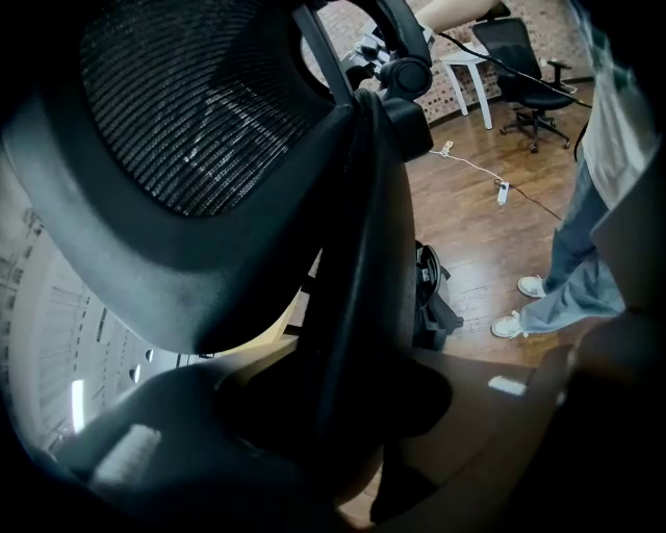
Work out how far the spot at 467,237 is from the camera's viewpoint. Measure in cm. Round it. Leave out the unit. 88
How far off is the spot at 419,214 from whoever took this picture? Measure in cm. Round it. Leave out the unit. 122
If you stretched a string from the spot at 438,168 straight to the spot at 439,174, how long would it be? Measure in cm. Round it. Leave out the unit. 10
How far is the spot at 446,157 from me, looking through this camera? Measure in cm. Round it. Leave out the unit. 121
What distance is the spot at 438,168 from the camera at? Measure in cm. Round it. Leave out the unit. 125
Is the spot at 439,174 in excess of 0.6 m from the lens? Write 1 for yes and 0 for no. 1
